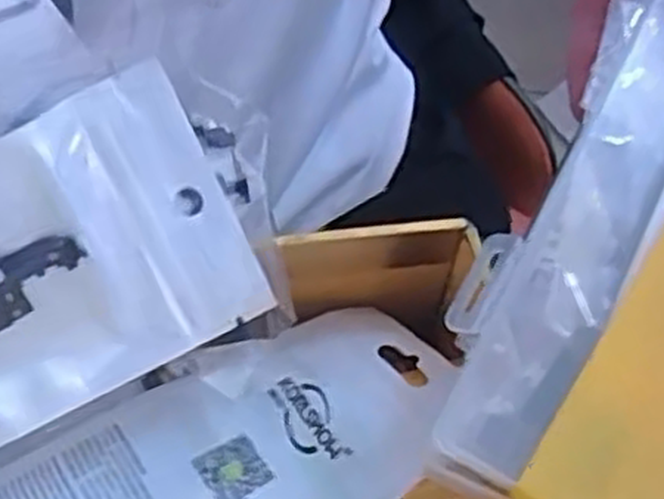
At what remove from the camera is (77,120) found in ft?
0.786

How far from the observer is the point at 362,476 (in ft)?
0.841

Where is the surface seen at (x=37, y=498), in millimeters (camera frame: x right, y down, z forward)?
(-84, 72, 268)

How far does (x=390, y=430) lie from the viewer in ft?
0.865

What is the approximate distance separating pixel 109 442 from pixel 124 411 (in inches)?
0.44

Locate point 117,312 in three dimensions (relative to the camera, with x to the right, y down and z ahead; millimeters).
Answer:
(-58, 17, 253)

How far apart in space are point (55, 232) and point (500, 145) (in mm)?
372

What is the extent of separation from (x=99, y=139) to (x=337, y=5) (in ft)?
0.531

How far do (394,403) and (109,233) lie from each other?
0.315 feet

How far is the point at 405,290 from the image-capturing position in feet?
1.040

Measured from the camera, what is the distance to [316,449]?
268mm

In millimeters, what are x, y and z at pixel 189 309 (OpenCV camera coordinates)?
(-39, 17, 257)

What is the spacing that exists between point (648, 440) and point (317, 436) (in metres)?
0.101

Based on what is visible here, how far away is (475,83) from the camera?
1.885ft

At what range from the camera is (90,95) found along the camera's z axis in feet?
0.787

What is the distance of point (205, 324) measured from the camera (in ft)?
0.847

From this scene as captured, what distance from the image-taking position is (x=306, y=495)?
0.860 ft

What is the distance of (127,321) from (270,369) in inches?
2.11
